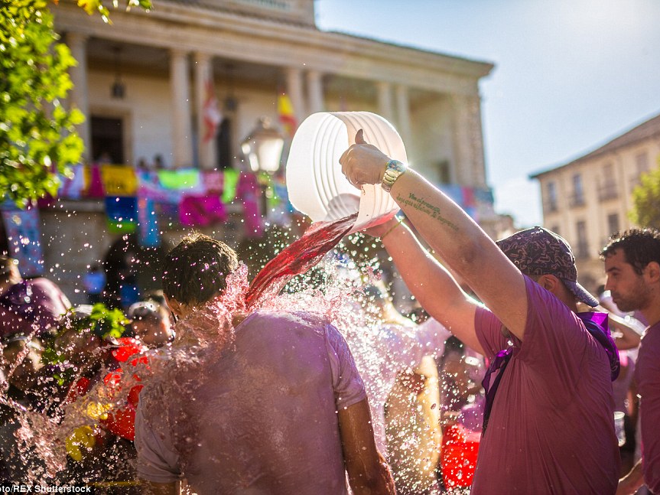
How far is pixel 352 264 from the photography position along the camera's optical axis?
2.84 meters

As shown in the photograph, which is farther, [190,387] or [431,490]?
[431,490]

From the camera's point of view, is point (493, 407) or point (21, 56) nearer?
point (493, 407)

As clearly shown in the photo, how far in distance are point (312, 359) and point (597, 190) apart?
4027 centimetres

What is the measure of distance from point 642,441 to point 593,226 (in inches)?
1560

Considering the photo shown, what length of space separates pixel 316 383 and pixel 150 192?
1386 cm

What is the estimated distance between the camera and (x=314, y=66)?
19448 mm

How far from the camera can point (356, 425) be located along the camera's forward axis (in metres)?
1.64

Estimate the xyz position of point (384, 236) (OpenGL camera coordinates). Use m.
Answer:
(0.23, 0.04, -2.27)

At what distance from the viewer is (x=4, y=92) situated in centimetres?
592

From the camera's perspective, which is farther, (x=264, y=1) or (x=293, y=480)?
(x=264, y=1)

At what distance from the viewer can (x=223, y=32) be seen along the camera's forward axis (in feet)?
58.1

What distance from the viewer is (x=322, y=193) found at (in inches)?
92.2

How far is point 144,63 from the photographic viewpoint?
18.2m

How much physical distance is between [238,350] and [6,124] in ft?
20.2

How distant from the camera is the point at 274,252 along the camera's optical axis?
2909 millimetres

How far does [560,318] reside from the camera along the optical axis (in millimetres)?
1574

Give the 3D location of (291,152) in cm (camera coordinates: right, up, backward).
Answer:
(-17, 41, -238)

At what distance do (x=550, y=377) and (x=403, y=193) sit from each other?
27.9 inches

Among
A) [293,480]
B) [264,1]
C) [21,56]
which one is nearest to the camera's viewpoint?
[293,480]

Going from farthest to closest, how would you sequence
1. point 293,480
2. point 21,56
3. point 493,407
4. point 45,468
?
point 21,56, point 45,468, point 493,407, point 293,480

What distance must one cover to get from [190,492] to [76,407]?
0.82 meters

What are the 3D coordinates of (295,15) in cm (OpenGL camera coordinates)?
(-127, 854, -2011)
